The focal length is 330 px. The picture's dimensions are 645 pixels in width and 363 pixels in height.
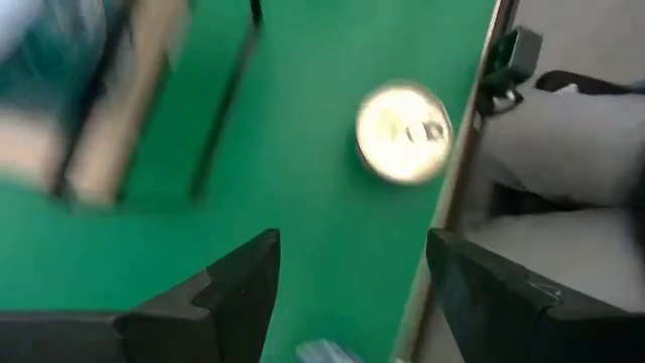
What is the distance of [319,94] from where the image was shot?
31.5cm

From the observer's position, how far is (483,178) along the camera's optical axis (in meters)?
0.329

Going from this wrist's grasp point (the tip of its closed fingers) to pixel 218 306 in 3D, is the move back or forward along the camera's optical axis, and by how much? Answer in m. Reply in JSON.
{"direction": "back", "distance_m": 0.051}

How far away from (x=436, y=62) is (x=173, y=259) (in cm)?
31.8

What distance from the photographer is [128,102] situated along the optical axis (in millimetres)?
163

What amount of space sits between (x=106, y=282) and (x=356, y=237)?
0.227 metres

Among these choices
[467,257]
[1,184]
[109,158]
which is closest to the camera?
[467,257]

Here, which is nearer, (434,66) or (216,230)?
(216,230)

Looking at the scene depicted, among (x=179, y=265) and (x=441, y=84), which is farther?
(x=441, y=84)

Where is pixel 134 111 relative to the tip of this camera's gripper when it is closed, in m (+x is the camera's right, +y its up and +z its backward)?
(-0.107, 0.056, -0.055)

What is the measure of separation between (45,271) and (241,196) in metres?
0.179

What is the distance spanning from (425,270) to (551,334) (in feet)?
0.887

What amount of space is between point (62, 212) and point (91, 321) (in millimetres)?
325

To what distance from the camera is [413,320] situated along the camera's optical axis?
12.06 inches

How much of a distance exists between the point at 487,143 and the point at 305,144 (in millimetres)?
185

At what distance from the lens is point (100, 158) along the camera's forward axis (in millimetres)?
160

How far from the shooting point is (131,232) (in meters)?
0.290

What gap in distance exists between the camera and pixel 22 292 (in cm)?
27.8

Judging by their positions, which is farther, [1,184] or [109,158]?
[1,184]

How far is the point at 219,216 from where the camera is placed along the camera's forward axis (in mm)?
299

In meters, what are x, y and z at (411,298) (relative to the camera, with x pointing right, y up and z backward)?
(0.082, -0.108, -0.308)

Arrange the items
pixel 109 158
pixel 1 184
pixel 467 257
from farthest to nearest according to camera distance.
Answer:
pixel 1 184
pixel 109 158
pixel 467 257

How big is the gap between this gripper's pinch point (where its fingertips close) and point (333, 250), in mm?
201

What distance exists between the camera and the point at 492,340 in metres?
0.070

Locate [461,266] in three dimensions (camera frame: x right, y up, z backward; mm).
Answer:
(34, -21, -82)

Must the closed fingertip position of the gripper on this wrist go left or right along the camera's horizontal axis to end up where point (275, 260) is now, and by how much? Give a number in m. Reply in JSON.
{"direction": "left", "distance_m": 0.024}

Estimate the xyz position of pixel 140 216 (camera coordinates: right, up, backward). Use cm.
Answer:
(-16.6, -2.9, -29.2)
